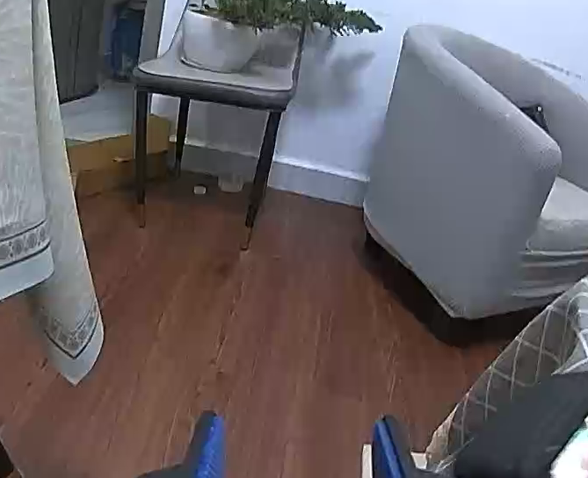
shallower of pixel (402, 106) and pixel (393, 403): Pixel (393, 403)
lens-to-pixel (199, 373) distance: 999 mm
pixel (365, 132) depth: 1783 mm
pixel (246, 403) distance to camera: 949 mm
